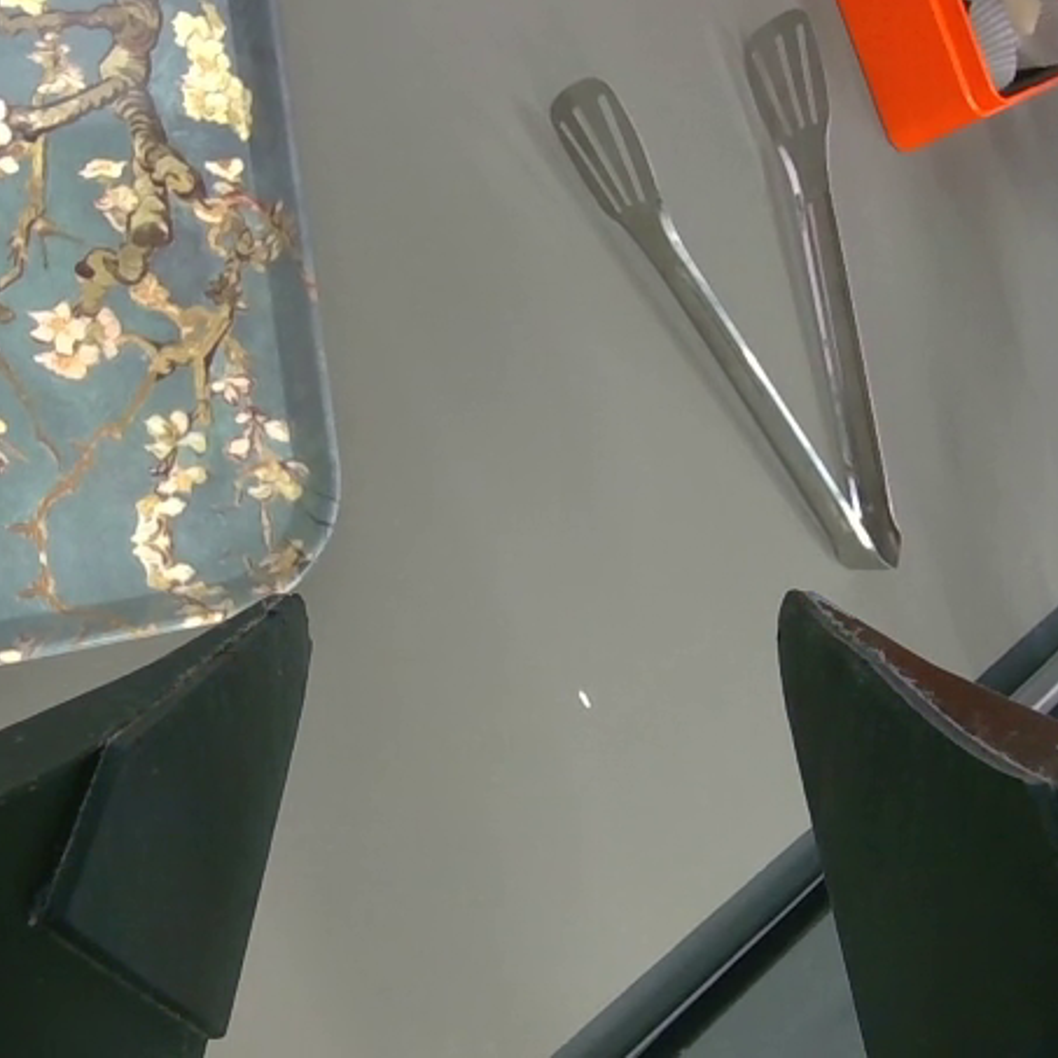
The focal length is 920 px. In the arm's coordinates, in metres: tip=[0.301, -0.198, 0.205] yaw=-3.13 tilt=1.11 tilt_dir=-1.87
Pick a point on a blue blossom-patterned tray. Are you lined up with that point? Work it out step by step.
Blue blossom-patterned tray: pixel (52, 416)
Spot straight below the gripper: (261, 628)
Error right in the image ≈ -0.067 m
Error up in the image ≈ 0.064 m
Image right, in the arm's axes = (cos(yaw), sin(yaw)) = (cos(-3.13), sin(-3.13)) = (-1.000, -0.012)
Image up, in the arm's axes = (-sin(yaw), cos(yaw)) = (0.012, -1.000)
Move = error right * image right + error up * image up = -0.067 * (-1.000, -0.012) + 0.064 * (0.012, -1.000) = (0.068, -0.063) m
Target = tip + move = (0.301, -0.198) + (0.068, -0.063) = (0.369, -0.261) m
Distance to move = sqrt(0.068^2 + (-0.063)^2) = 0.093 m
Lined up (within 0.02 m)? 0.093 >= 0.02, so no
